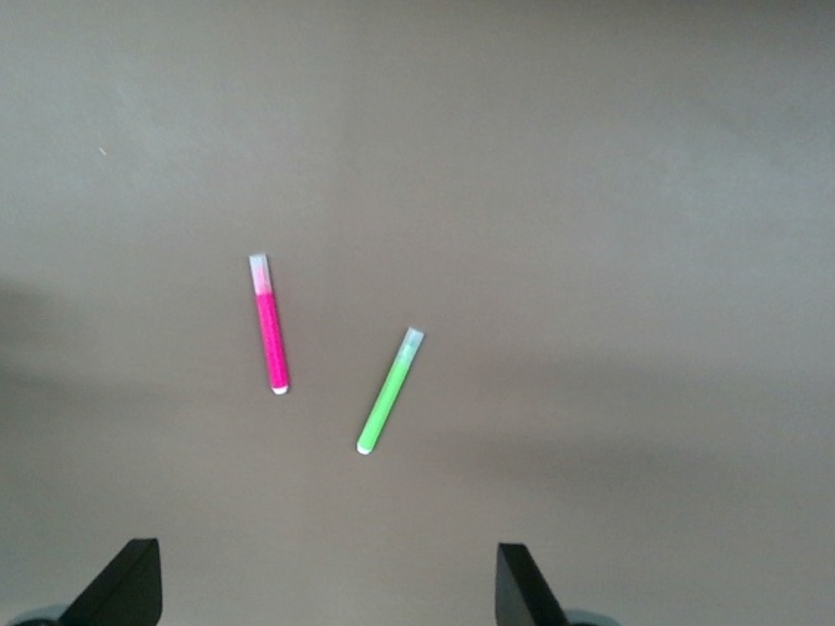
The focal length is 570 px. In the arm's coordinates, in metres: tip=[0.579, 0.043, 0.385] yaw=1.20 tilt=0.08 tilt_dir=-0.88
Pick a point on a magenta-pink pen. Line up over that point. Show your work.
Magenta-pink pen: pixel (272, 338)
Where the gripper would land: (372, 337)
Error right in the picture ≈ -0.094 m
Error up in the picture ≈ 0.001 m
Picture right, in the arm's axes = (cos(yaw), sin(yaw)) = (cos(1.20), sin(1.20)) = (0.362, 0.932)
Picture up, in the arm's axes = (-sin(yaw), cos(yaw)) = (-0.932, 0.362)
Move = error right · picture right + error up · picture up = -0.094 · (0.362, 0.932) + 0.001 · (-0.932, 0.362) = (-0.035, -0.087) m
New position = tip + move = (0.579, 0.043) + (-0.035, -0.087) = (0.544, -0.044) m
Length of the move = √((-0.035)² + (-0.087)²) = 0.094 m
Lined up before the move (within 0.02 m)? 0.094 ≥ 0.02, so no
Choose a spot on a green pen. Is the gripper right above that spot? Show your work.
Green pen: pixel (366, 442)
Where the gripper would land: (372, 337)
Error right in the picture ≈ -0.007 m
Error up in the picture ≈ -0.104 m
Picture right, in the arm's axes = (cos(yaw), sin(yaw)) = (cos(1.20), sin(1.20)) = (0.362, 0.932)
Picture up, in the arm's axes = (-sin(yaw), cos(yaw)) = (-0.932, 0.362)
Move = error right · picture right + error up · picture up = -0.007 · (0.362, 0.932) + (-0.104) · (-0.932, 0.362) = (0.094, -0.044) m
New position = tip + move = (0.579, 0.043) + (0.094, -0.044) = (0.673, -0.001) m
Length of the move = √(0.094² + (-0.044)²) = 0.104 m
Lined up (within 0.02 m)? 0.104 ≥ 0.02, so no
